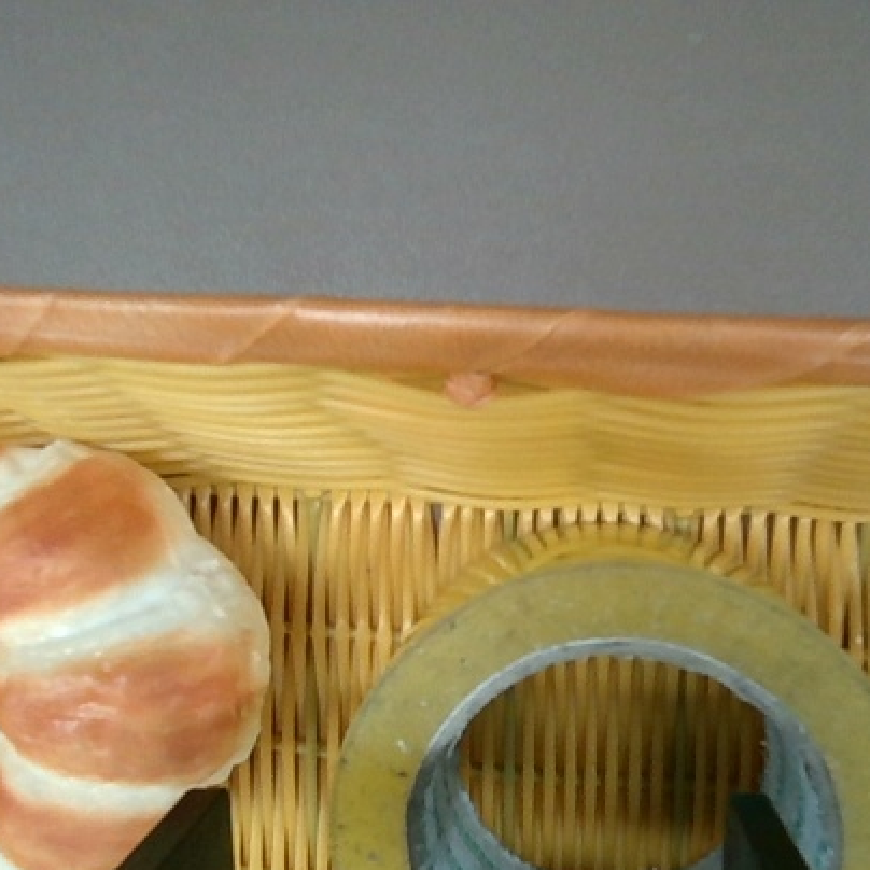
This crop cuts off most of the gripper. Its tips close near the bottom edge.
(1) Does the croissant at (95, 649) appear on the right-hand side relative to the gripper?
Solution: no
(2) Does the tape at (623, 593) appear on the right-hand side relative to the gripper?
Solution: yes
